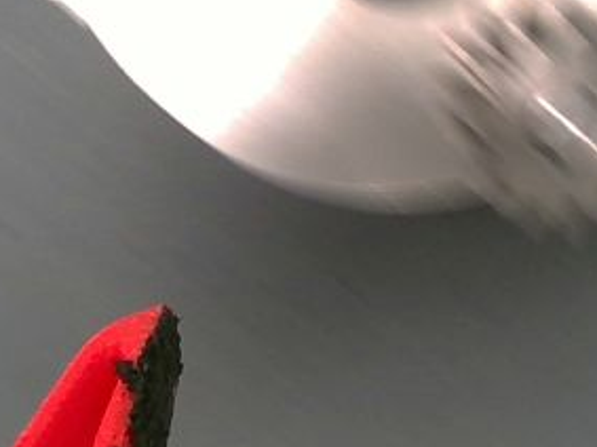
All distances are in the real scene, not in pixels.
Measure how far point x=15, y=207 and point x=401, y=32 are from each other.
3.7 in

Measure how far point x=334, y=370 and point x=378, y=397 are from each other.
0.5 in

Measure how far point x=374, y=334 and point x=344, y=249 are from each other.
0.9 in

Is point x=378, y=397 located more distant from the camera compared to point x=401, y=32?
yes

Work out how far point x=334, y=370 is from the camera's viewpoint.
8.0 in

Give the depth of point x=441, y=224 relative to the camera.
7.4 in

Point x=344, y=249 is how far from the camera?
7.5 in

